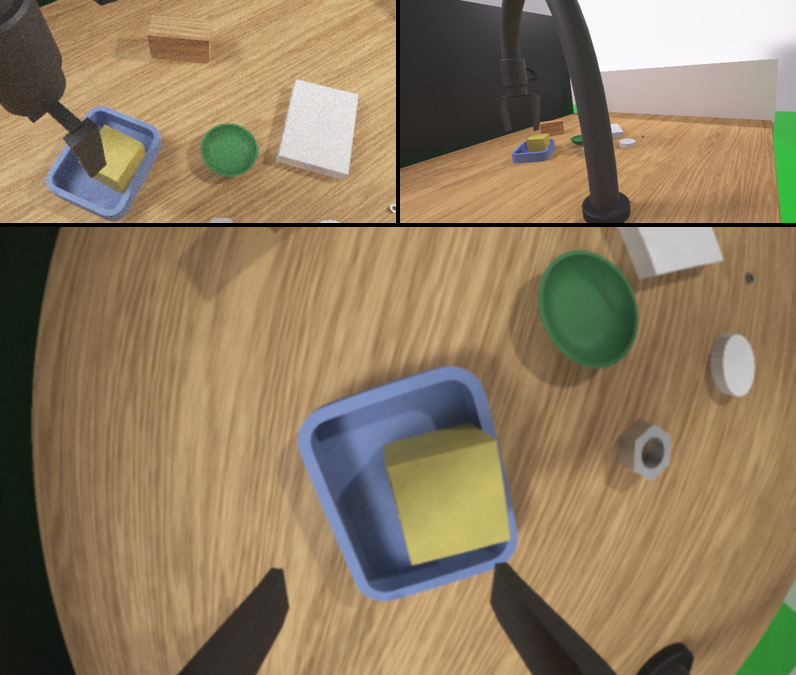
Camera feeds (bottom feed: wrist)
Is my end effector aligned on the cube at <448, 492> inside 3 cm? nope
Operator question: how far should I jog the arm left/right and up/down to center on the bowl? right: 13.7 cm, up: 15.5 cm
Teleop here — fingers closer to the cap or the nut at <654, 453>? the nut
What forward advance puts the fingertips level with the bowl? 8.4 cm
